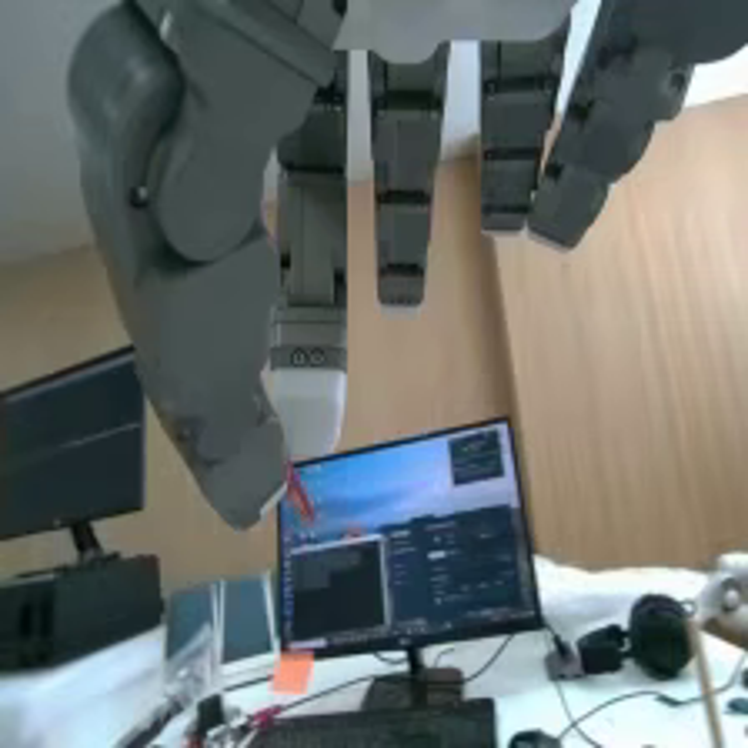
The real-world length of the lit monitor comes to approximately 20.9 inches.
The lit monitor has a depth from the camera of 38.2 inches.
